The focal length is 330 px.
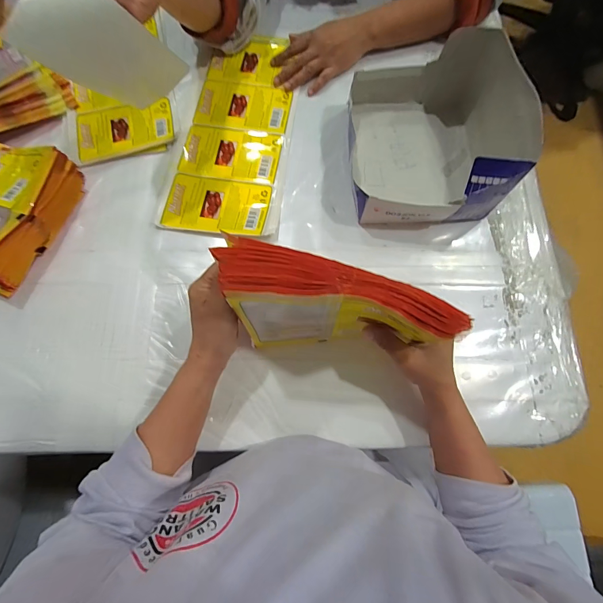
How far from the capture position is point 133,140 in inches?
18.85

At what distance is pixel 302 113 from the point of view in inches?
19.27

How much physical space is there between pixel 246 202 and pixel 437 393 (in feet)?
1.10

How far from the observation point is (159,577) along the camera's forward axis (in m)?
0.19

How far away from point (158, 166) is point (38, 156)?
0.466 ft

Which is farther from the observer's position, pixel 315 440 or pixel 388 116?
pixel 388 116

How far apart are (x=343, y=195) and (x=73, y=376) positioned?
0.41 m

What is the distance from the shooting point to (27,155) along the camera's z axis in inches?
17.20

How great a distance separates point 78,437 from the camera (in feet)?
1.25

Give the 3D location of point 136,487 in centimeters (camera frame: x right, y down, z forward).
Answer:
(-14.5, 16.3, 28.9)

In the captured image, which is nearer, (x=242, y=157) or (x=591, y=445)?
(x=242, y=157)

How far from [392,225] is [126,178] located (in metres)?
0.38

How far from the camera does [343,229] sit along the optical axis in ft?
1.45

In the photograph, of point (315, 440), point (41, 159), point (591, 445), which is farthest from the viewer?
point (591, 445)

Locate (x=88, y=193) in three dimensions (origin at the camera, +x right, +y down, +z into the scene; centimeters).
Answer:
(-30.1, -15.3, 46.5)

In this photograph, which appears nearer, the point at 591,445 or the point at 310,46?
the point at 310,46

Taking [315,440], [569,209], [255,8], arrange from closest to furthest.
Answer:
[315,440] → [255,8] → [569,209]

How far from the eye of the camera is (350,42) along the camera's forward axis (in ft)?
1.57

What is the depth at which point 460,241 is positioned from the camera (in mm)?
431

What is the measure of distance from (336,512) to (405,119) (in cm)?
50.2

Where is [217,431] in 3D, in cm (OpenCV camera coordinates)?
(-9.6, 14.9, 37.6)

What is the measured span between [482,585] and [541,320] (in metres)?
0.33

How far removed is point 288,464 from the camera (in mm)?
296
